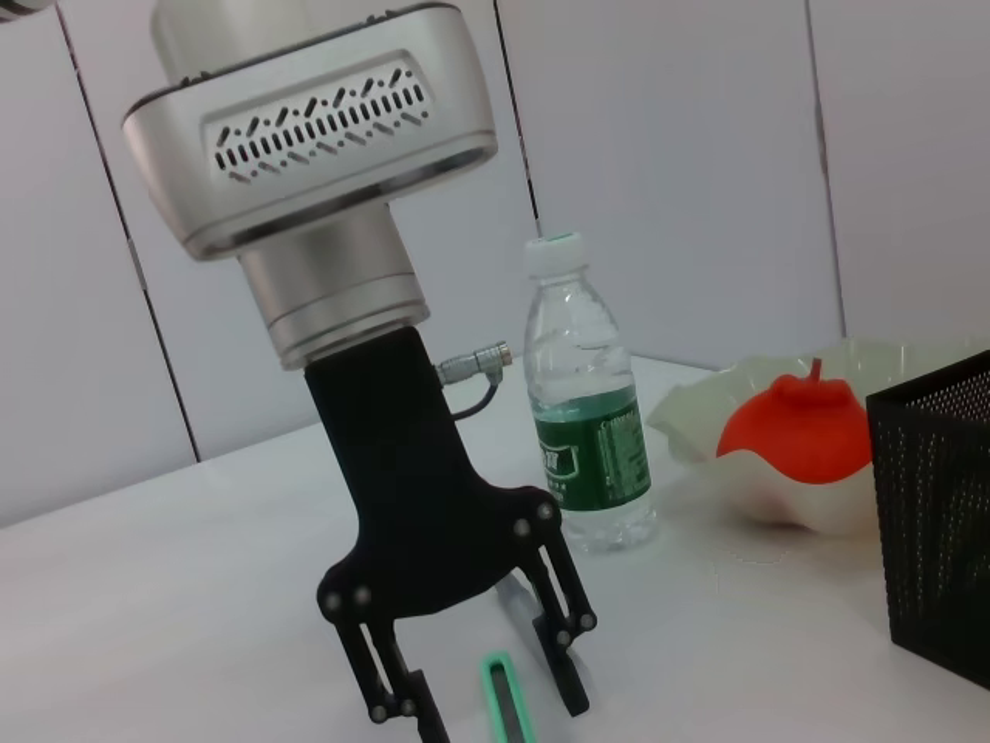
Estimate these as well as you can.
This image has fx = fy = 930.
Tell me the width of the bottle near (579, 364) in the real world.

roughly 5.7 cm

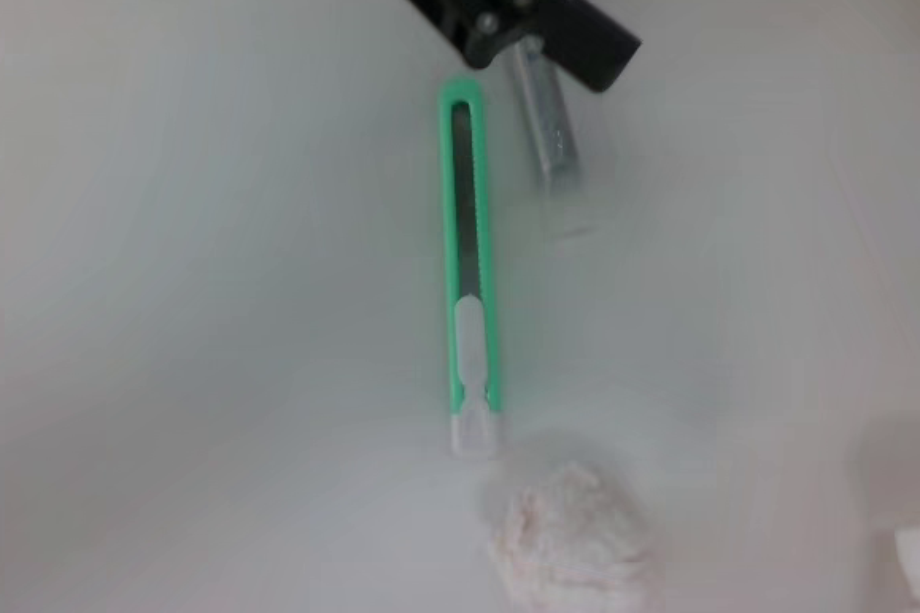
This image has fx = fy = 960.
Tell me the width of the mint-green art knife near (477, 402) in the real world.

roughly 1.4 cm

